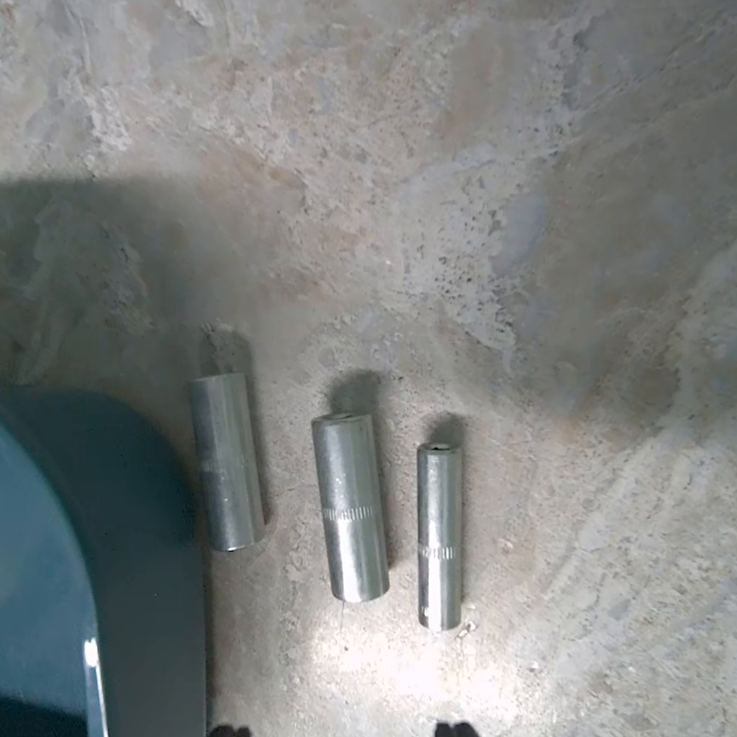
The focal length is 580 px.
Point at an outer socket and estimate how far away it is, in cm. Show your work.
Position in the image: (344, 432)
Edges: (341, 413), (362, 601)
Size in the image = √((362 − 341)² + (601 − 413)²) = 189 px
Physical size ≈ 4.8 cm
Depth = focal length × physical size ÷ size in the image = 580 × 4.8 ÷ 189 = 14.7 cm
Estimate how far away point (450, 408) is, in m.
0.153
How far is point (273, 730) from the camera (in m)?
0.186
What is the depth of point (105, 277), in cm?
17.6
